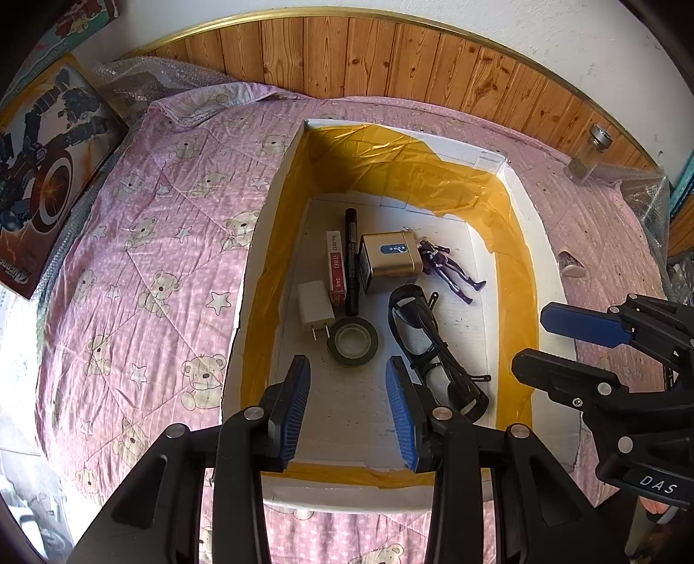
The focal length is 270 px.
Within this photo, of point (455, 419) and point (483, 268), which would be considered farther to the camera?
point (483, 268)

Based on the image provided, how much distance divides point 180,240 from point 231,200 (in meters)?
0.089

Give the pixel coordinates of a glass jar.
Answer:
(590, 154)

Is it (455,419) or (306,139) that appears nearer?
(455,419)

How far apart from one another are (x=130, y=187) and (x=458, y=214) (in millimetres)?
527

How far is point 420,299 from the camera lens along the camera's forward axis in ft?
0.830

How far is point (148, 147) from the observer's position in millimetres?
357

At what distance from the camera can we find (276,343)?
233 mm

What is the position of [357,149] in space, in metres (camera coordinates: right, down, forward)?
(0.011, -0.155, 0.254)

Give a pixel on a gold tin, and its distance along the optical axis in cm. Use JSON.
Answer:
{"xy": [393, 263], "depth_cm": 24.2}

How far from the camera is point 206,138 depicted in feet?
1.258

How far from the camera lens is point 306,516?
178mm

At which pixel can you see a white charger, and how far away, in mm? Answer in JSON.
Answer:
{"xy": [315, 304], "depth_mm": 246}

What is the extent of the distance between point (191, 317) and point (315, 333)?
14.1 cm

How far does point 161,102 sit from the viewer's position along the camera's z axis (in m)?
0.336

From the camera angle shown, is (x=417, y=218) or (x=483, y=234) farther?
(x=417, y=218)

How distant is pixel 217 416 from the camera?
0.701 feet

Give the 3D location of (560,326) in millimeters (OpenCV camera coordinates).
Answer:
(124, 18, 118)

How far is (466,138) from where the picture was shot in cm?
45.3

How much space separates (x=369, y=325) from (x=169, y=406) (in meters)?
0.224

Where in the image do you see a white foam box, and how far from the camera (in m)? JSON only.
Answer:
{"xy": [278, 208], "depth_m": 0.203}

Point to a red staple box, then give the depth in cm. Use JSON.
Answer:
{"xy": [336, 265], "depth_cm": 24.8}

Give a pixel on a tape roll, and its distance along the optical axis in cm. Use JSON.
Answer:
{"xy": [352, 342], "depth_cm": 25.0}
